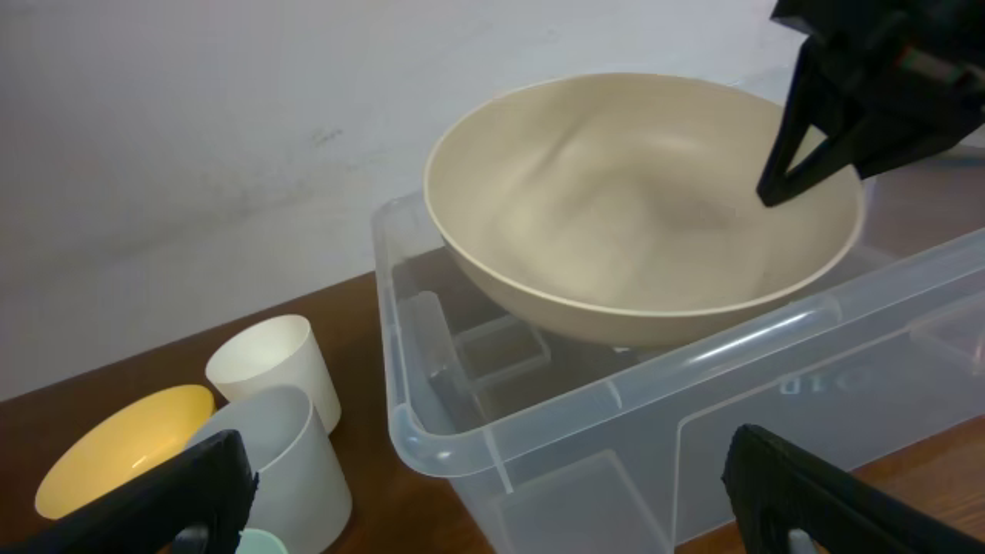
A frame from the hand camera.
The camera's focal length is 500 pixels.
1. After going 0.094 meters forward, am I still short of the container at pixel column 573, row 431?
No
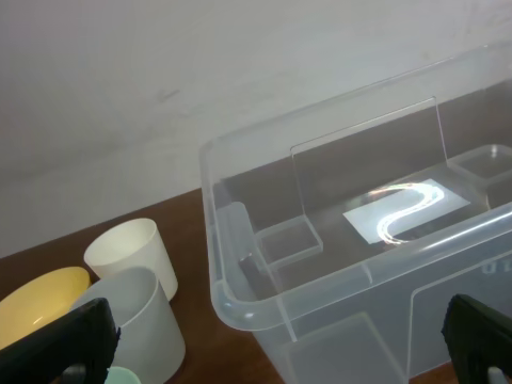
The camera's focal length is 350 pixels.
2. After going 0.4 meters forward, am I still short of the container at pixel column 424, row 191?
No
